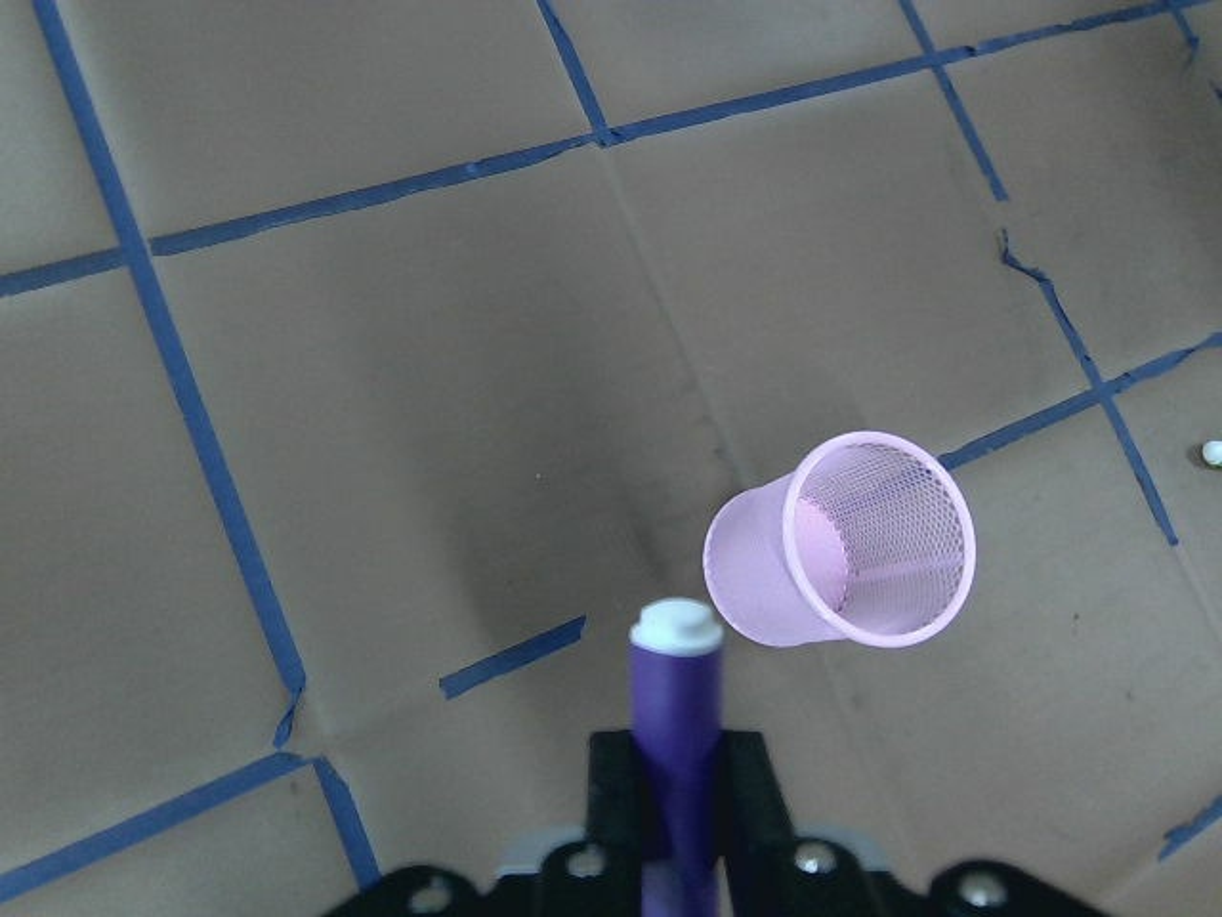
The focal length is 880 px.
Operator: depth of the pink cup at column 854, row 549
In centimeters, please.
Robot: 46.0 centimeters
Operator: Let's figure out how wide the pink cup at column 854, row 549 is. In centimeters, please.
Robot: 8.4 centimeters
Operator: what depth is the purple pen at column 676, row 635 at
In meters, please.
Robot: 0.144 meters
